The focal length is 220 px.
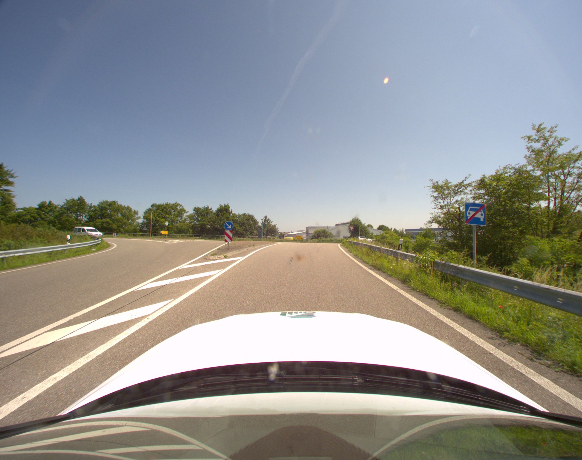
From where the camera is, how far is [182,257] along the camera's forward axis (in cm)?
1198

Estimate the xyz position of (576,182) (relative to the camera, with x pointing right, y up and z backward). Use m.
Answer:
(10.22, 1.64, -7.92)

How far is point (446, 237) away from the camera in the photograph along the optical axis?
13.7 metres

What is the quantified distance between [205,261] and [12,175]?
39.6m

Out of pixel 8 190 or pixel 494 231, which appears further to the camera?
pixel 8 190

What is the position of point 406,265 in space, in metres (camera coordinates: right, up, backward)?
(3.52, -1.15, -6.88)

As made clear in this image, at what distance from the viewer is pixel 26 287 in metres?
6.00

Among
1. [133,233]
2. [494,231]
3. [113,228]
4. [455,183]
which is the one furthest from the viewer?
[133,233]

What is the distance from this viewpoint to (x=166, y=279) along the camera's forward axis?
6.77 meters

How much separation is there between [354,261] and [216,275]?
678cm

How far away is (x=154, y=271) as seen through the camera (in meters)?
8.09

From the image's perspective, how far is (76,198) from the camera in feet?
168

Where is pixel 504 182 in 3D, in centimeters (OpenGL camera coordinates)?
(930, 203, -967)

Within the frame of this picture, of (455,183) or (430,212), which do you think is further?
(430,212)

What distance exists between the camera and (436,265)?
6.22 meters

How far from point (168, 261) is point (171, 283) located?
15.8ft

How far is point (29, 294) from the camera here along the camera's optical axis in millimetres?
5444

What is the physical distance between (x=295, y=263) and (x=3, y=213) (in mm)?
39641

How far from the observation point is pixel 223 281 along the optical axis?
20.8 ft

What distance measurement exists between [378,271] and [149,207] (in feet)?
194

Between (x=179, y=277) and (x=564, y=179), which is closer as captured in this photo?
(x=179, y=277)

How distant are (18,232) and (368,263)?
88.6ft

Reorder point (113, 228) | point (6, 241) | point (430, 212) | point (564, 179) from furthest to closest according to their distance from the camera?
point (113, 228), point (6, 241), point (430, 212), point (564, 179)
